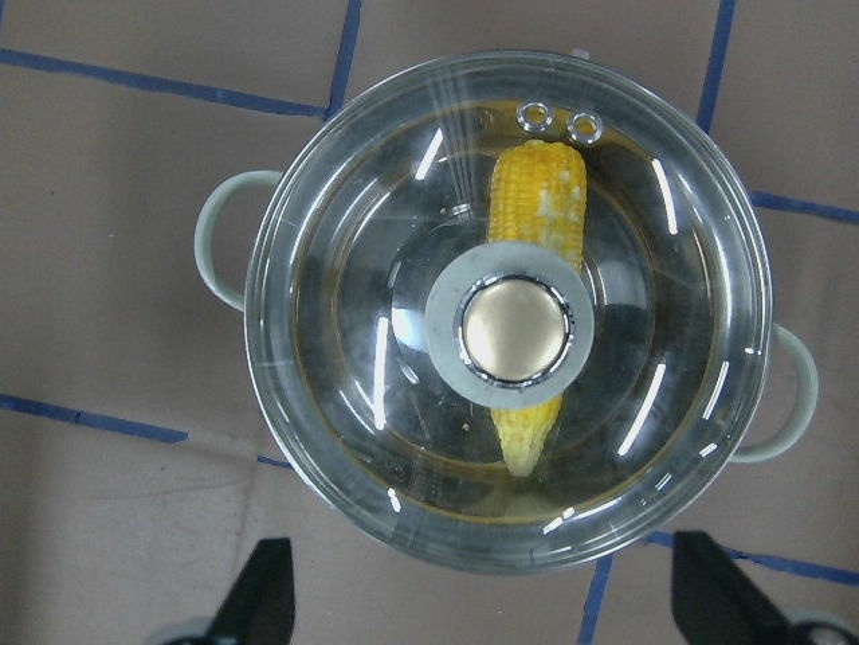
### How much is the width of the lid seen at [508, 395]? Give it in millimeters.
242 mm.

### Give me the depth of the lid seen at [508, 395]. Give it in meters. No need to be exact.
0.25 m.

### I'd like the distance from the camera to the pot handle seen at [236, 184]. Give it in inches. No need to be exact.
12 in.

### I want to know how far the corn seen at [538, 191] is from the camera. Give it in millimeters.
320 mm.

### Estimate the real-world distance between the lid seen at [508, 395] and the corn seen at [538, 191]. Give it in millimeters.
121 mm.

